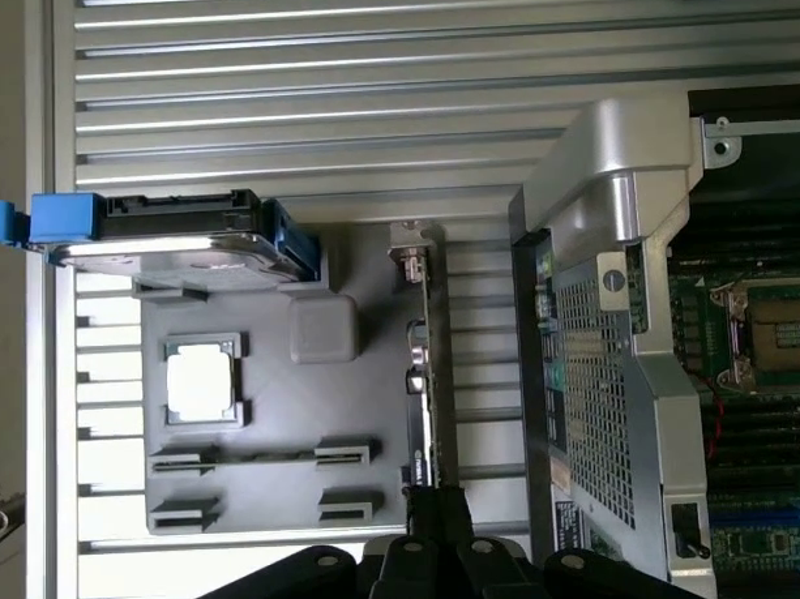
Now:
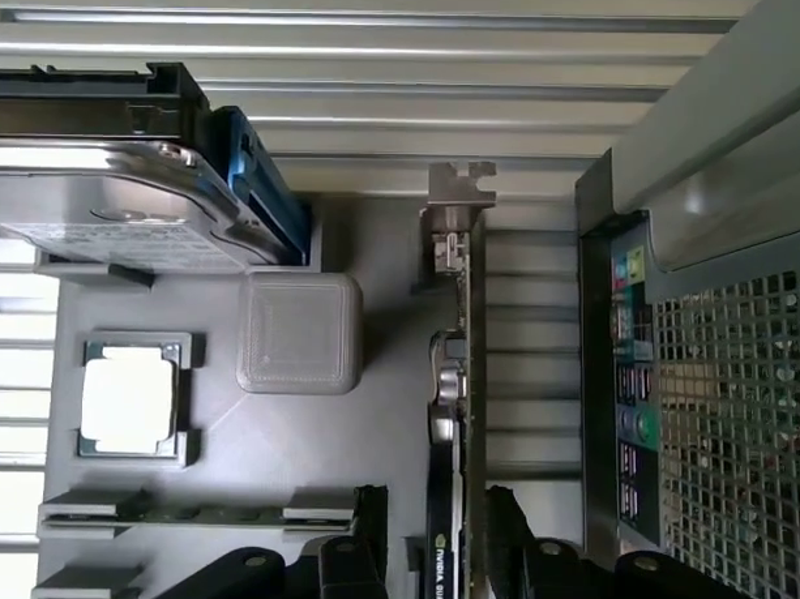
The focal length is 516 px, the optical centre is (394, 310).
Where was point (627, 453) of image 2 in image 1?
[550, 396]
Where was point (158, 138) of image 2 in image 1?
[240, 231]
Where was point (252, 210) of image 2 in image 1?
[285, 255]
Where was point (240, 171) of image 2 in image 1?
[282, 239]
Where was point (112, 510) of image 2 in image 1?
[197, 458]
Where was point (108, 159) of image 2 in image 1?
[211, 243]
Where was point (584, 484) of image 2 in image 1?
[524, 422]
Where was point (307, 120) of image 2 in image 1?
[310, 169]
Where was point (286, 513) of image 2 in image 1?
[317, 452]
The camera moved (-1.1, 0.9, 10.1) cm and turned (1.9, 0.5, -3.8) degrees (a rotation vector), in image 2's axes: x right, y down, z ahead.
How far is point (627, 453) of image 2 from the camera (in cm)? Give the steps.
Match in image 1: (550, 396)
Lens distortion: small
Corrected for the turn = (550, 396) rotated by (-1.9, -0.5, 3.8) degrees = (539, 424)
Shift in x = 539 - 627 = -88 px
Pixels from centre = 539 - 394 = 145 px
Depth = (focal length * move right - pixels from centre * move ahead) / shift = (516 * (-1.1) - 145 * 10.1) / (-88) = (-567.6 - 1464.5) / (-88) = -2032.1 / (-88) = 23.1 cm
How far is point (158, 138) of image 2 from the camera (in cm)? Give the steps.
Match in image 1: (240, 231)
Lens distortion: small
Corrected for the turn = (240, 231) rotated by (-1.9, -0.5, 3.8) degrees = (241, 238)
Shift in y = 238 - 138 = 100 px
Pixels from centre = 238 - 310 = -72 px
Depth = (focal length * move down - pixels from centre * move ahead) / shift = (516 * 0.9 - (-72) * 10.1) / 100 = (464.4 - (-727.2)) / 100 = 1191.6 / 100 = 11.9 cm
